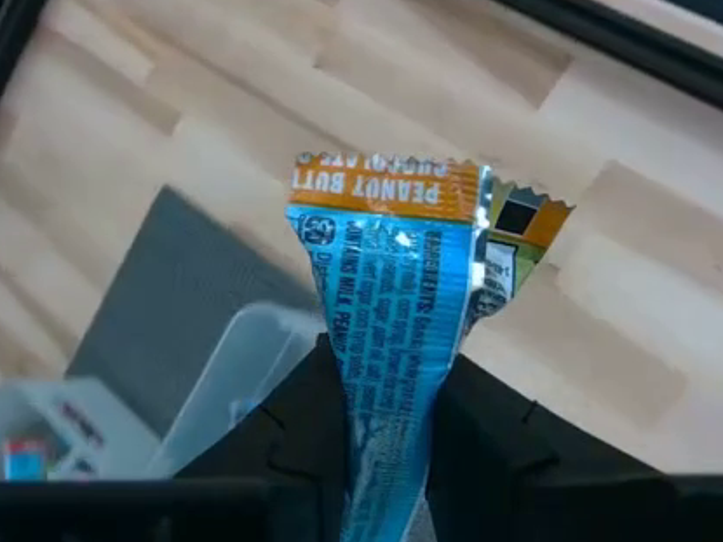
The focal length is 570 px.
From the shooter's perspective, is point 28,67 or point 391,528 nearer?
point 391,528

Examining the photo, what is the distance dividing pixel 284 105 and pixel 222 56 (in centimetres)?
7.4

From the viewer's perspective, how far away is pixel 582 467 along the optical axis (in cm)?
6.1

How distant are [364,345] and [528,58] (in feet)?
1.136

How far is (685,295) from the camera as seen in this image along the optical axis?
13.46 inches

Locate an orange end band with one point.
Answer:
(387, 189)

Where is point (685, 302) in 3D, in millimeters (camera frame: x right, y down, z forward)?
(191, 18, 342)

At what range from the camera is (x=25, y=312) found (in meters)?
0.520

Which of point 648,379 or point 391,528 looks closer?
point 391,528

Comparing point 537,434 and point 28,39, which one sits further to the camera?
point 28,39

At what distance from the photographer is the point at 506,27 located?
38.0 cm

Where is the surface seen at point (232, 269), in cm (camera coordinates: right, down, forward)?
(-10.2, -0.1, 44.5)

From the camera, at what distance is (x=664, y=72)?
340mm

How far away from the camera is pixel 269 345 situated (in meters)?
0.409

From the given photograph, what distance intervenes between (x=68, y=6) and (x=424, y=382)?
577 millimetres

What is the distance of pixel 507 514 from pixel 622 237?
32.6 cm

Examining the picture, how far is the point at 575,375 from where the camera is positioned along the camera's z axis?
361 mm

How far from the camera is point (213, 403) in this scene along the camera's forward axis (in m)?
0.389
